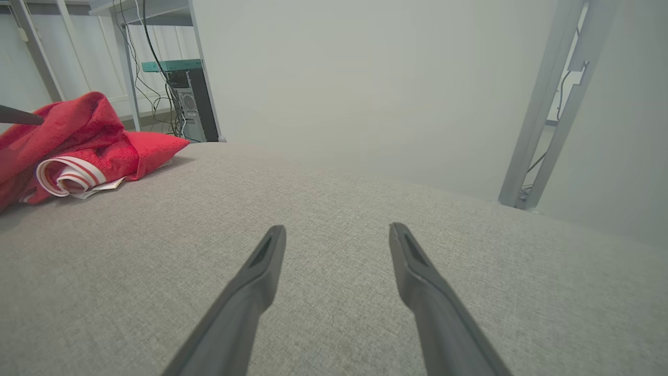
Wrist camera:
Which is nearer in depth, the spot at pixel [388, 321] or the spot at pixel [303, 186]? The spot at pixel [388, 321]
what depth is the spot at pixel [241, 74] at About 30.8 inches
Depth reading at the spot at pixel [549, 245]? About 8.3 inches
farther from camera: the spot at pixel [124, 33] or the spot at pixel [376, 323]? The spot at pixel [124, 33]
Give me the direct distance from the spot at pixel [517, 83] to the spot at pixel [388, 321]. About 18.1 inches
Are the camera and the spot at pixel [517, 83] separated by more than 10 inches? Yep
